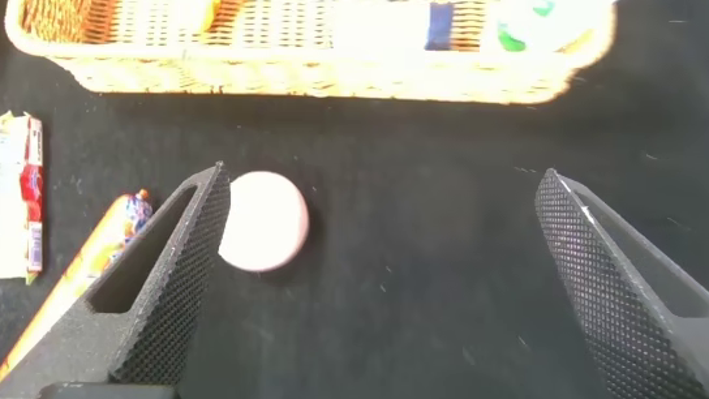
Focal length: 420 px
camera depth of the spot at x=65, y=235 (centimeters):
34
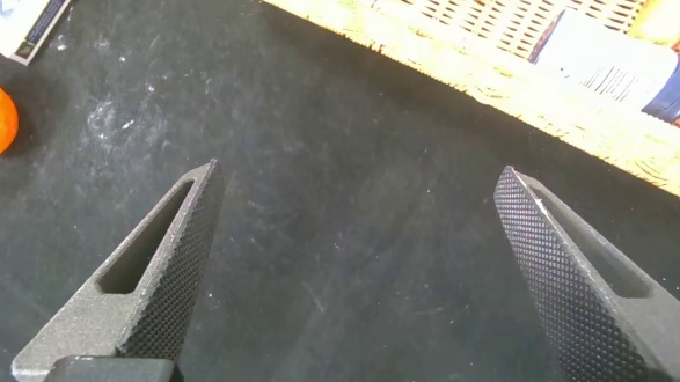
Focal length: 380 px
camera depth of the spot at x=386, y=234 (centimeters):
27
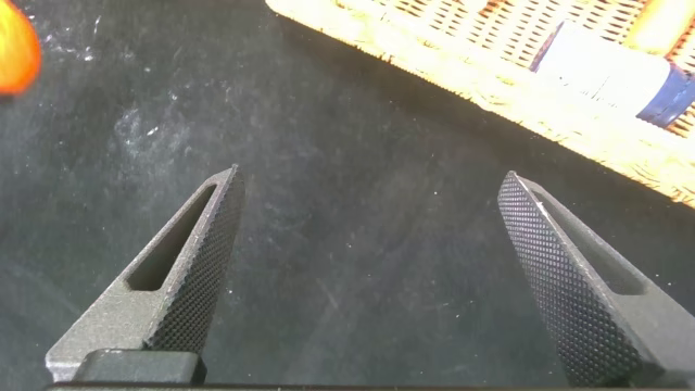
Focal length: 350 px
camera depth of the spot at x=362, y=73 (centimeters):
29
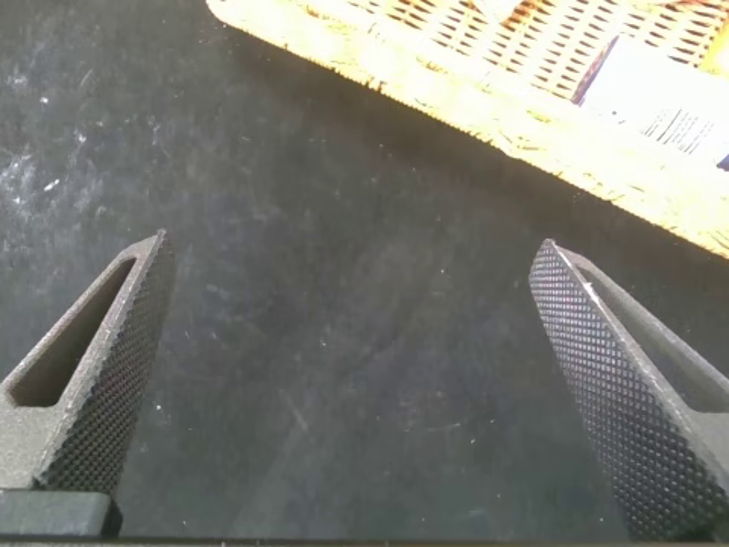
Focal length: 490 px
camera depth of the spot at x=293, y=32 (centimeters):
27
